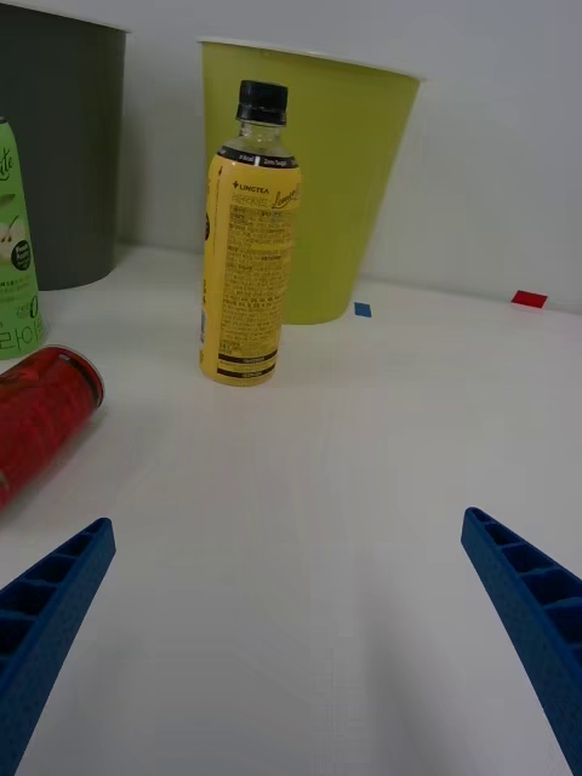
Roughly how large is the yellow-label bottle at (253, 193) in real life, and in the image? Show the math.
Physical size: about 20.3 cm
Edges: (241, 385), (260, 84)
Size in pixels = sqrt((260 - 241)^2 + (385 - 84)^2) = 302 px
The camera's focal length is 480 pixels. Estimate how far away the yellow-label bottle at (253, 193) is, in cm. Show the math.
Depth = focal length * physical size / size in pixels = 480 * 20.3 / 302 = 32.3 cm
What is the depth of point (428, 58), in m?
0.496
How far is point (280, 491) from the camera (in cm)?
29.1
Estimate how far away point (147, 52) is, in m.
0.499
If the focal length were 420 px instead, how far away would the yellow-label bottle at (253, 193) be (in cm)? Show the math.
Depth = focal length * physical size / size in pixels = 420 * 20.3 / 302 = 28.2 cm
